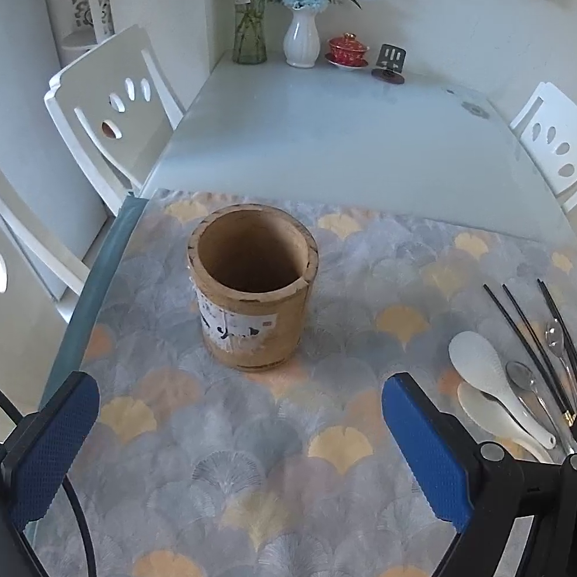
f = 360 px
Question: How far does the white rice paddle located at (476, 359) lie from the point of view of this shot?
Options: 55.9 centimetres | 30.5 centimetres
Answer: 30.5 centimetres

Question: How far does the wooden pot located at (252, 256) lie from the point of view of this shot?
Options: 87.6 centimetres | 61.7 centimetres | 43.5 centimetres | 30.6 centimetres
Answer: 30.6 centimetres

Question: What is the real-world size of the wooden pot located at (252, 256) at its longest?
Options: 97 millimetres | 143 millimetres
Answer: 143 millimetres

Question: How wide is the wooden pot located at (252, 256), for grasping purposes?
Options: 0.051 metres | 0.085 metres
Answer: 0.085 metres

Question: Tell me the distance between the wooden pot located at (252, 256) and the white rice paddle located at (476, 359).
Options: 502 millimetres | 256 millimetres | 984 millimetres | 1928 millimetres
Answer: 256 millimetres

